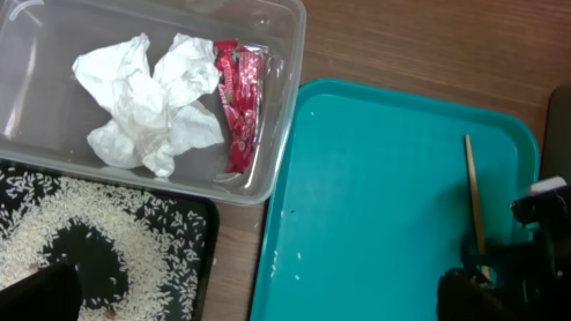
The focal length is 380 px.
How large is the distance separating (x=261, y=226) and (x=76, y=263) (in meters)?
0.19

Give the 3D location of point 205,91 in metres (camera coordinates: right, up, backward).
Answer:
(-0.079, 0.067, -0.362)

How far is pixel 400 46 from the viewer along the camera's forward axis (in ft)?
1.48

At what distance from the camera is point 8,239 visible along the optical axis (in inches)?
13.92

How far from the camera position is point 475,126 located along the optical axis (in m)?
0.46

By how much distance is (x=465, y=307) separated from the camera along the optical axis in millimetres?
88

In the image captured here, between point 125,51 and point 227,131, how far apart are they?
0.427 feet

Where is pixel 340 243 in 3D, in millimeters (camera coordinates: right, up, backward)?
(59, -90, -416)

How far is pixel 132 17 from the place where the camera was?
38.8 cm

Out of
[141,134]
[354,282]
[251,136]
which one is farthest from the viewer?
[354,282]

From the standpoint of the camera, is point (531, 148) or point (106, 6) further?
point (531, 148)

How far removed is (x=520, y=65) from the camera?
47.8 centimetres

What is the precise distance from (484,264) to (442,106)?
0.579 ft

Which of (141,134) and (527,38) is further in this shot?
(527,38)

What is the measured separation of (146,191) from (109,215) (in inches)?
1.72

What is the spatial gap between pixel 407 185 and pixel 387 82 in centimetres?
12.1

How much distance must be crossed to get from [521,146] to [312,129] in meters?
0.25

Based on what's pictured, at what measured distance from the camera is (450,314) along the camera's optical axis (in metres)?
0.09

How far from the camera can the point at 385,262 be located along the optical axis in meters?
0.42

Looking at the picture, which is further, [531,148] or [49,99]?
[531,148]

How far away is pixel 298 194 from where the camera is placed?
41.2cm

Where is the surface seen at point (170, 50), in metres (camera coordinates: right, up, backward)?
(-0.114, 0.110, -0.363)

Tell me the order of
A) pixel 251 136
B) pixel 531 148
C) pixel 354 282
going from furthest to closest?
pixel 531 148, pixel 354 282, pixel 251 136
